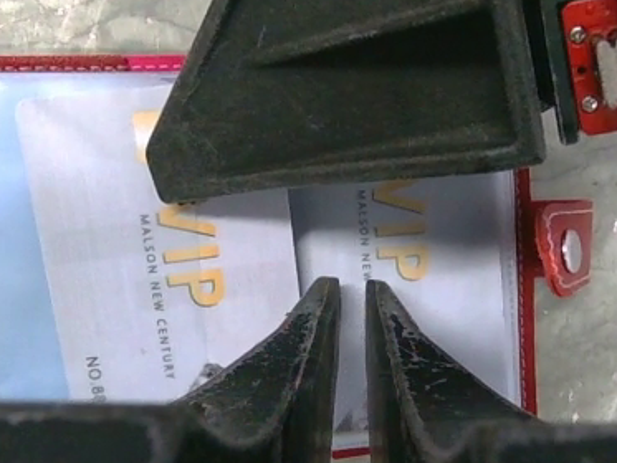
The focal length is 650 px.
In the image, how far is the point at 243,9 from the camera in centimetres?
11.4

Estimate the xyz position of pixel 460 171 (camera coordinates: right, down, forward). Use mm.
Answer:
(24, -9, 100)

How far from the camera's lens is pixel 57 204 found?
5.74 inches

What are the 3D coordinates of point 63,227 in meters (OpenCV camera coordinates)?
(-0.054, -0.001, 0.147)

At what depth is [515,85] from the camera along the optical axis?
8.9cm

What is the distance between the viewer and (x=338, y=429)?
0.524 feet

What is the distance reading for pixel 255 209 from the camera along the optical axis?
0.493 ft

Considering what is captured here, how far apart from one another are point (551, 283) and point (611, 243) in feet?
0.186

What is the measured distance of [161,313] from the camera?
0.151 m

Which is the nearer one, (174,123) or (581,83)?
(581,83)

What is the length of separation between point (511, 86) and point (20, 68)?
4.29 inches

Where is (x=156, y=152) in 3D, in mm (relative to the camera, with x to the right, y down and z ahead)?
(-31, -16, 133)

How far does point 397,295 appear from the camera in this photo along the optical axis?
6.13 inches

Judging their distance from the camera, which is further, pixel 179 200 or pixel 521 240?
pixel 521 240

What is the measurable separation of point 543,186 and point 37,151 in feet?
0.421

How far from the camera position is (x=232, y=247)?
0.497ft

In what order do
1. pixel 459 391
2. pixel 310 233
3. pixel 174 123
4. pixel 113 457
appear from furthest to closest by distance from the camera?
pixel 310 233 > pixel 174 123 > pixel 459 391 > pixel 113 457

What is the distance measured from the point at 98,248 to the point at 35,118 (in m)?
0.031

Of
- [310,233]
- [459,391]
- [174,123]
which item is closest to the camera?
[459,391]

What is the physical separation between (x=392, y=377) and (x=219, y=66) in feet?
0.216

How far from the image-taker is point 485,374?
16.1 centimetres

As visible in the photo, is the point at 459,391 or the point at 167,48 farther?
the point at 167,48
